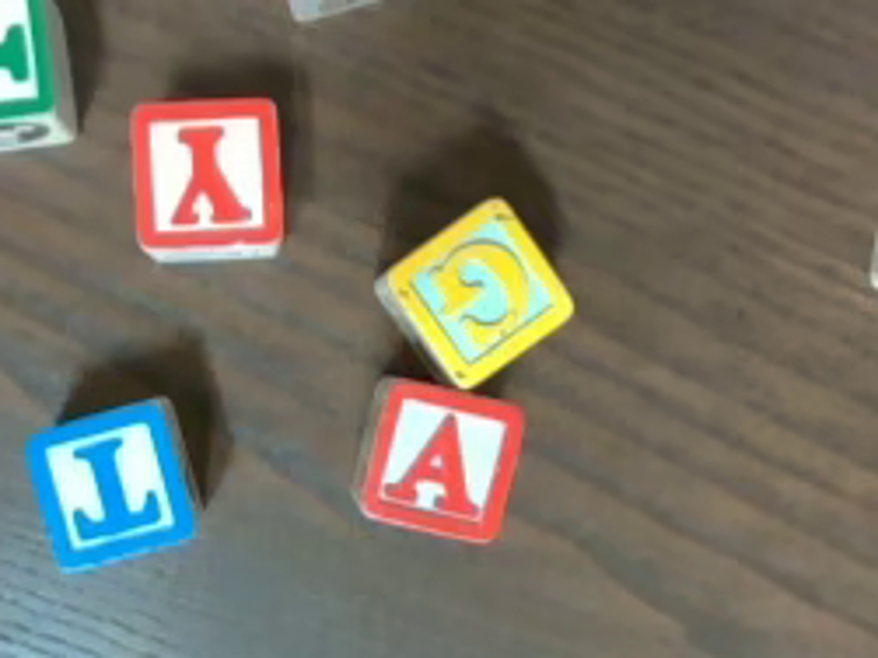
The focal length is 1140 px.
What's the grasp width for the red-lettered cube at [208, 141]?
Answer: ~3.0 cm
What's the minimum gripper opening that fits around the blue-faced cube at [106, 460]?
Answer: ~3.2 cm
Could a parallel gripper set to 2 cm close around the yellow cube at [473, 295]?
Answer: no
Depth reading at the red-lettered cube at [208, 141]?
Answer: ~23.4 cm
